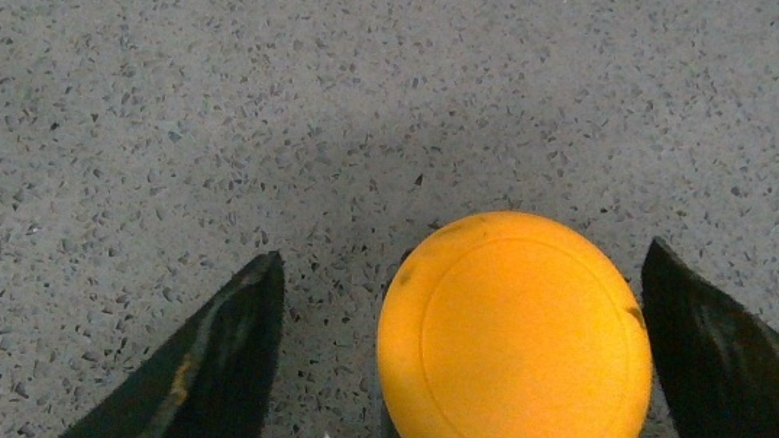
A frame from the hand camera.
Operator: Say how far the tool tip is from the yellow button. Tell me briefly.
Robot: Around 1.0 inches, I'd say.
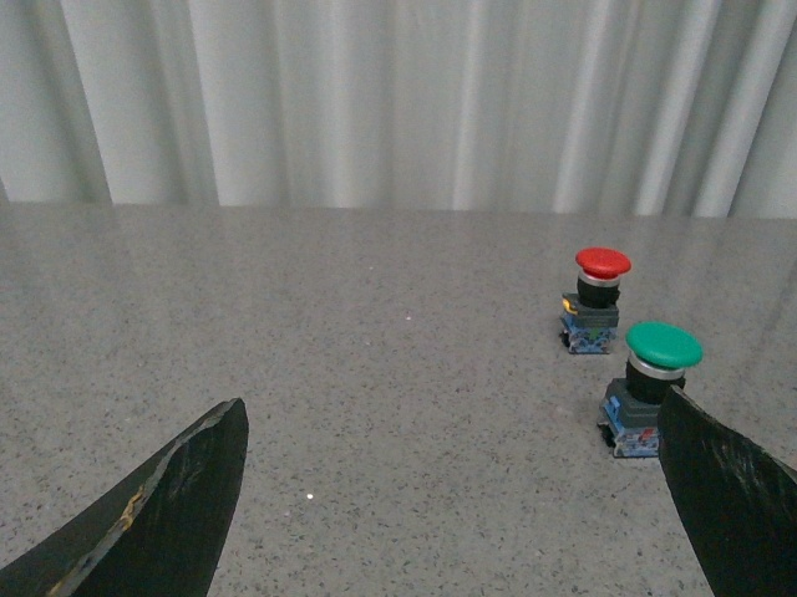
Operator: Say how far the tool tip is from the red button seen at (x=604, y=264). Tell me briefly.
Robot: Around 11.4 inches, I'd say.
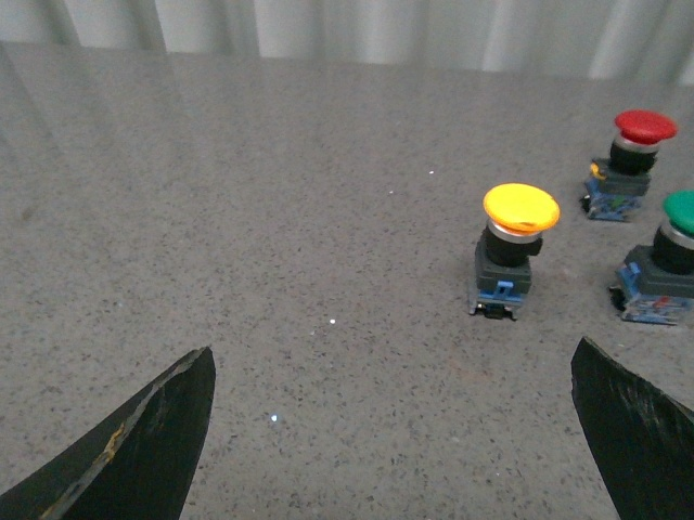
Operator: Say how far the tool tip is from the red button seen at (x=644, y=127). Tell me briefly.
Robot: Around 11.7 inches, I'd say.
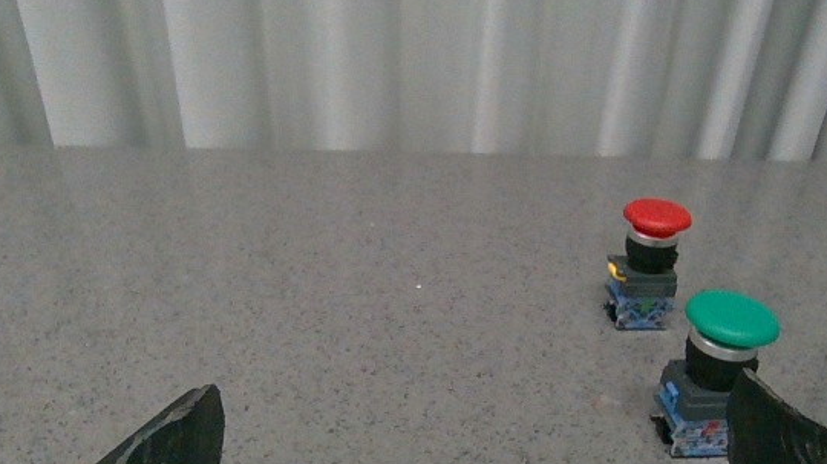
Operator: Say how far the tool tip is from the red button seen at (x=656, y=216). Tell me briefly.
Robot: Around 11.4 inches, I'd say.
